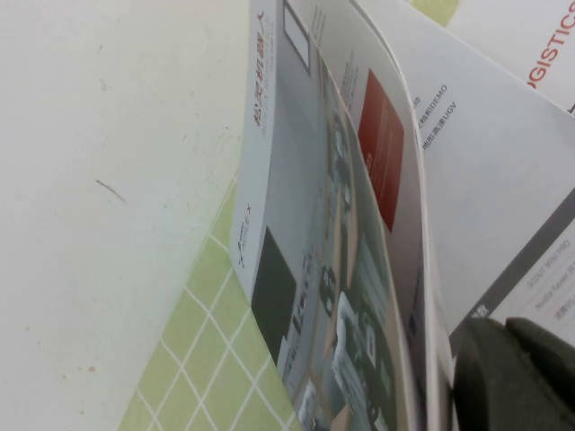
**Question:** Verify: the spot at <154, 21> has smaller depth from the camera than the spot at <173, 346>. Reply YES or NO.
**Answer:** YES

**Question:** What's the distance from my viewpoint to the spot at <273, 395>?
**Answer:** 368 mm

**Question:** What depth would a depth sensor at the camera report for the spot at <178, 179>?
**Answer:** 423 mm

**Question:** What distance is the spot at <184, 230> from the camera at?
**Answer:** 446 mm

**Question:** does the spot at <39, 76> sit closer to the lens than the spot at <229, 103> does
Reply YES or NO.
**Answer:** YES

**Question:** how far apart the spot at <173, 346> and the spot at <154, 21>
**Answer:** 266 mm

